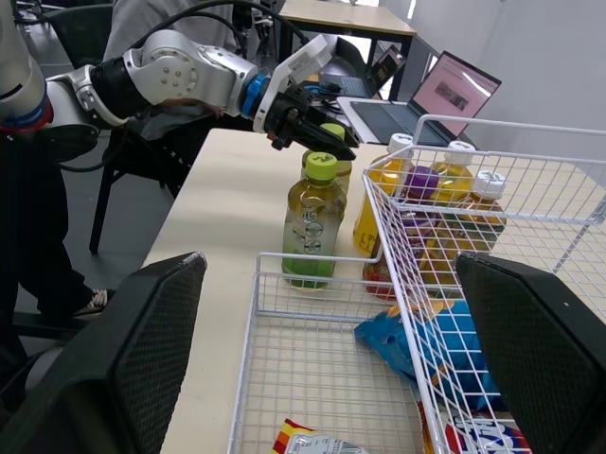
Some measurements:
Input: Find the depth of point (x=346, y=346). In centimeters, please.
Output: Depth: 38.3 cm.
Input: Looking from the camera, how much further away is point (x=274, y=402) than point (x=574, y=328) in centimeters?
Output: About 26.7 cm further away.
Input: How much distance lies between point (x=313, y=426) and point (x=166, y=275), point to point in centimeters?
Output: roughly 28.7 cm
